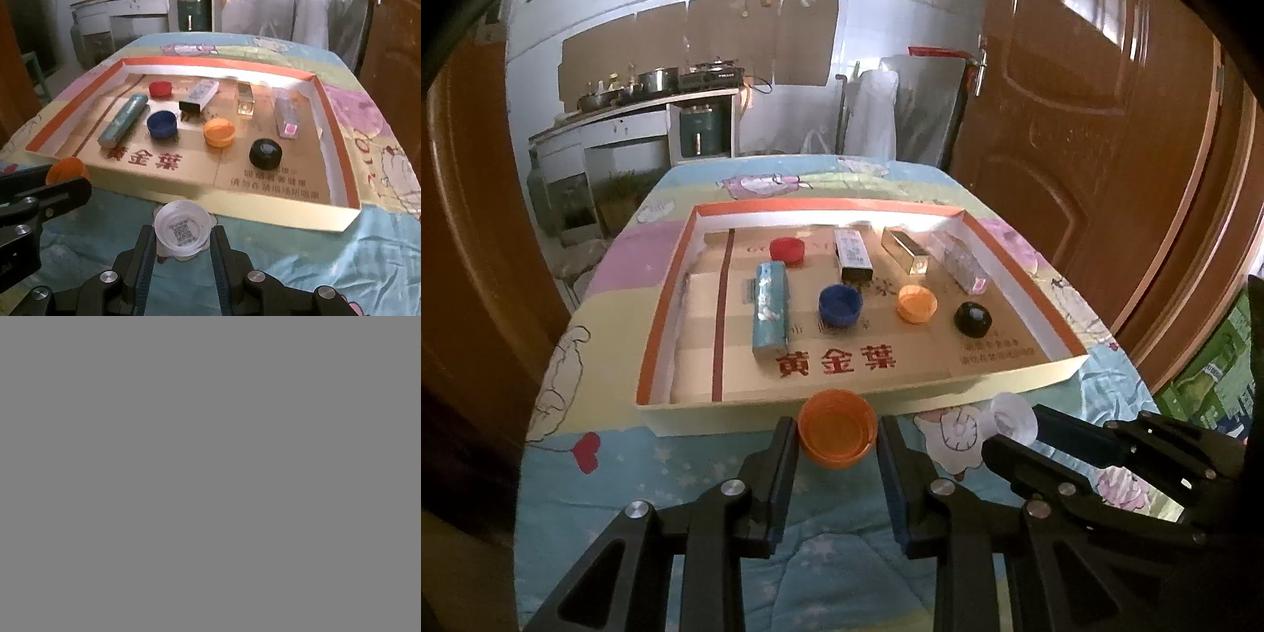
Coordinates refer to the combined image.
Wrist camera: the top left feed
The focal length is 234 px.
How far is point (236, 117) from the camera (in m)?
0.248
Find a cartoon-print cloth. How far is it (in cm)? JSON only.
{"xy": [339, 271], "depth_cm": 12.7}
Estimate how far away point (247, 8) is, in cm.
154.9
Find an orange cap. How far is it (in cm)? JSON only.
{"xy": [67, 169], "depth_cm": 14.4}
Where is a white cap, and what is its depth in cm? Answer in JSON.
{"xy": [181, 226], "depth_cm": 12.9}
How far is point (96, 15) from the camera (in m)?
1.479
